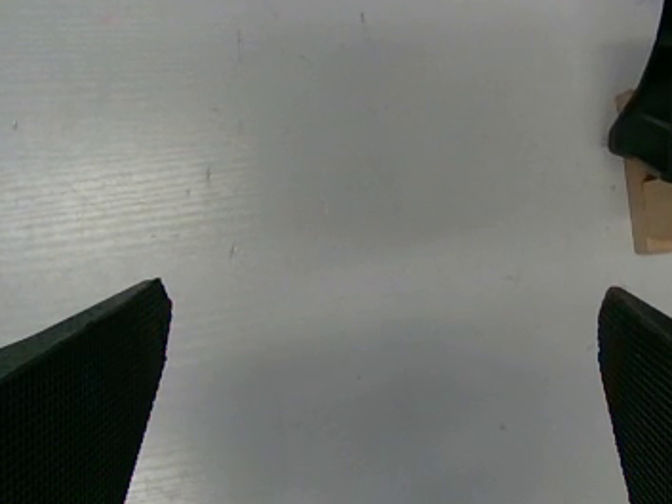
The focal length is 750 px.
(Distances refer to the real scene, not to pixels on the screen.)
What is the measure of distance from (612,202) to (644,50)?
0.091 m

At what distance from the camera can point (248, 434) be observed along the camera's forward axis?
369mm

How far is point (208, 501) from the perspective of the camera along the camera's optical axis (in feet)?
1.200

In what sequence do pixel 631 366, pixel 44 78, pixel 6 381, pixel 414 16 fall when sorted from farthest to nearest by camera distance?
pixel 414 16
pixel 44 78
pixel 631 366
pixel 6 381

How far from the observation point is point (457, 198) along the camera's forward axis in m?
0.387

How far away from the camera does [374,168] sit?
381 millimetres

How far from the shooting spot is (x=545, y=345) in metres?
0.391

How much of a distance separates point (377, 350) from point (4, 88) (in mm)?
218

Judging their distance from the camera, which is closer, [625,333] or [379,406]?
[625,333]

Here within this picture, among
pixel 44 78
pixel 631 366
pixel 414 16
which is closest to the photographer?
pixel 631 366

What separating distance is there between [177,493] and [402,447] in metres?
0.109

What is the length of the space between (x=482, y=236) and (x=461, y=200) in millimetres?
22

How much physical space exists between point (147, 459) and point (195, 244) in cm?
10.3

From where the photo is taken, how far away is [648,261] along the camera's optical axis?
1.314 feet

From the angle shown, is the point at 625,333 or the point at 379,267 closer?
the point at 625,333

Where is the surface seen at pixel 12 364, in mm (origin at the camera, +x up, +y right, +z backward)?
(-15, -43, -104)

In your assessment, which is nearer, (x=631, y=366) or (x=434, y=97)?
(x=631, y=366)

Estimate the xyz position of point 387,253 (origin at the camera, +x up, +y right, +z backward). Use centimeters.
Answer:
(-0.1, 2.7, -38.1)

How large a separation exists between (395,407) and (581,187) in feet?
0.509

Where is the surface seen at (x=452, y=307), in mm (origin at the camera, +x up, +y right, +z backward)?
(-28, 60, -384)

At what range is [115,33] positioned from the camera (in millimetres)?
366

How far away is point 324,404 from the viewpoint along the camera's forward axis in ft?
1.228

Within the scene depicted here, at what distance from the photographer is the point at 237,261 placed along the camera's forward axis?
0.371m
